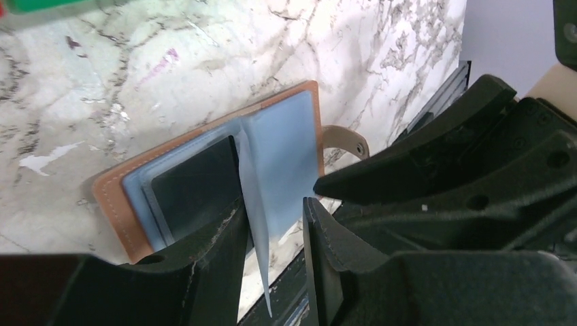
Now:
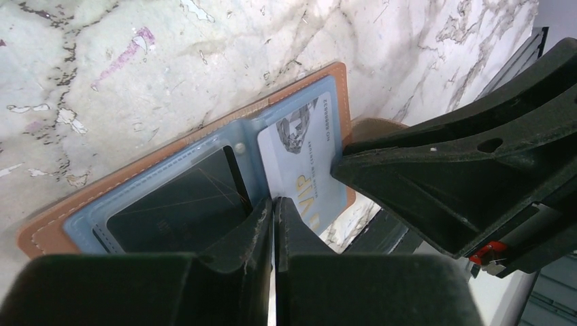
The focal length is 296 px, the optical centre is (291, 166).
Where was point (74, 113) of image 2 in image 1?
[122, 106]
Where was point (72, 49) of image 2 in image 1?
[126, 62]
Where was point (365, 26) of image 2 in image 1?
[325, 54]
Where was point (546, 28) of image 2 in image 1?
[470, 61]
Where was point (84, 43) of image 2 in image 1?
[133, 58]
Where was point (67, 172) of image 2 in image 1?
[112, 149]
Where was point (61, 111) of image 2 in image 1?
[114, 104]
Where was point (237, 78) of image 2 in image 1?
[231, 88]
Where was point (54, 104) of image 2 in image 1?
[110, 99]
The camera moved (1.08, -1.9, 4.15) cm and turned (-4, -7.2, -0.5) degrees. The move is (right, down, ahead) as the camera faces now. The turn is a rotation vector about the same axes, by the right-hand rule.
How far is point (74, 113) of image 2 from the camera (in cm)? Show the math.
Same point in image 1: (122, 106)
Lens distortion: small
Without the rotation = (122, 106) rotated by (4, 7.2, 0.5) degrees = (167, 87)
Shift in x = 167 − 74 = 93 px
Pixels from centre = 167 − 291 = -124 px
Depth = (focal length × move right − pixels from centre × move ahead) / shift = (296 × 1.08 − (-124) × 4.15) / 93 = (319.68 − (-514.6)) / 93 = 834.28 / 93 = 9.0 cm
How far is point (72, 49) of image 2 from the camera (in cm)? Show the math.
Same point in image 1: (126, 62)
Lens distortion: small
Without the rotation = (126, 62) rotated by (4, 7.2, 0.5) degrees = (169, 44)
Shift in x = 169 − 72 = 97 px
Pixels from centre = 169 − 291 = -122 px
Depth = (focal length × move right − pixels from centre × move ahead) / shift = (296 × 1.08 − (-122) × 4.15) / 97 = (319.68 − (-506.3)) / 97 = 825.98 / 97 = 8.5 cm
